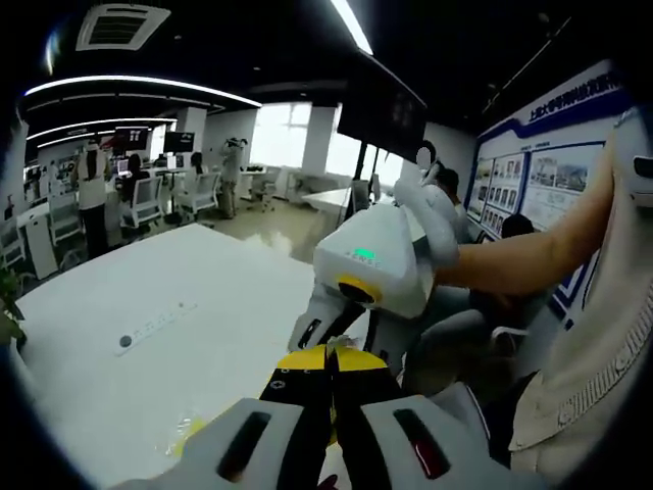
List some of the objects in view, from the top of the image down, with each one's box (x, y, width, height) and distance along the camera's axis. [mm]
black wall-mounted screen: [338, 60, 88, 101], 705 mm
black wall-mounted screen: [163, 132, 31, 21], 2545 mm
white desk: [236, 167, 31, 33], 4341 mm
white desk: [150, 167, 41, 47], 3130 mm
white office chair: [177, 173, 43, 42], 2531 mm
white desk: [302, 188, 122, 53], 2252 mm

